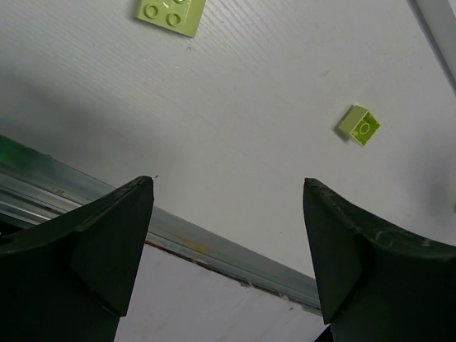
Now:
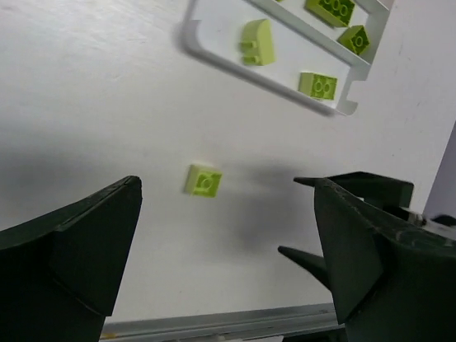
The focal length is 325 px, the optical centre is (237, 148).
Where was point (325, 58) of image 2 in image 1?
out of view
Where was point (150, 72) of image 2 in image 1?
out of view
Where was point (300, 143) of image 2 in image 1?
[436, 132]
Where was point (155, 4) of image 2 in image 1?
out of view
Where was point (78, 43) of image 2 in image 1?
out of view
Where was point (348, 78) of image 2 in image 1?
out of view
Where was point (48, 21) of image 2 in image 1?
out of view
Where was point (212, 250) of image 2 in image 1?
hidden
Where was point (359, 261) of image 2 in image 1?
on the gripper
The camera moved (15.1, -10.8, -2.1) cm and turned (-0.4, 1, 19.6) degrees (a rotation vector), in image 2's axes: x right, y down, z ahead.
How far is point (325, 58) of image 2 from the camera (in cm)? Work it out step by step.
Match in image 1: out of view, so can't triangulate
Estimated depth ≈ 44.8 cm
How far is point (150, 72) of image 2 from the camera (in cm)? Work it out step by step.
Match in image 1: out of view, so can't triangulate
Estimated depth ≈ 32.8 cm
